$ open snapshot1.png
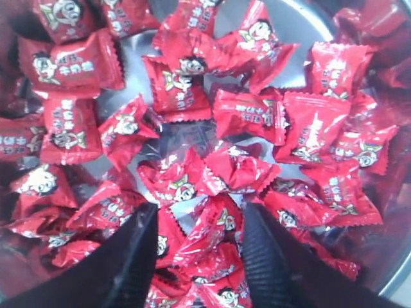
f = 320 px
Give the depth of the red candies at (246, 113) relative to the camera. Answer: 14.9 centimetres
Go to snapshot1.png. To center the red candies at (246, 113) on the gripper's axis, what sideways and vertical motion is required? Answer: Right: 2.1 centimetres, up: 3.2 centimetres
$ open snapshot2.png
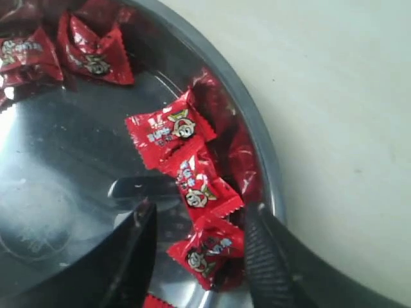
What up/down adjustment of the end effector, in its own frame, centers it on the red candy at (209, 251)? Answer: Down: 2.9 centimetres
